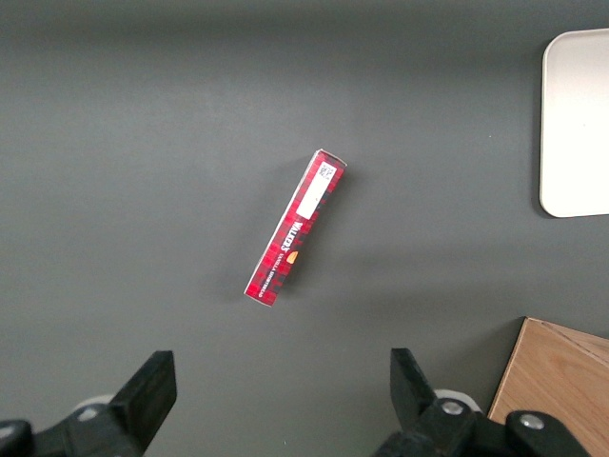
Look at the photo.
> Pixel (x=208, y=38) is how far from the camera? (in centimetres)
Roughly 51.7 centimetres from the viewpoint.
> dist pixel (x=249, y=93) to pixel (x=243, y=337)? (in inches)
Straight line: 14.5 inches.
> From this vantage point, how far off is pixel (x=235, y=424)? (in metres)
That's 0.605 metres.
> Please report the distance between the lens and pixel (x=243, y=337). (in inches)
Approximately 22.9 inches.
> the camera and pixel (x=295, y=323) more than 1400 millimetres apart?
No
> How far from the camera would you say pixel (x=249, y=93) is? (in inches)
Close to 20.8 inches.
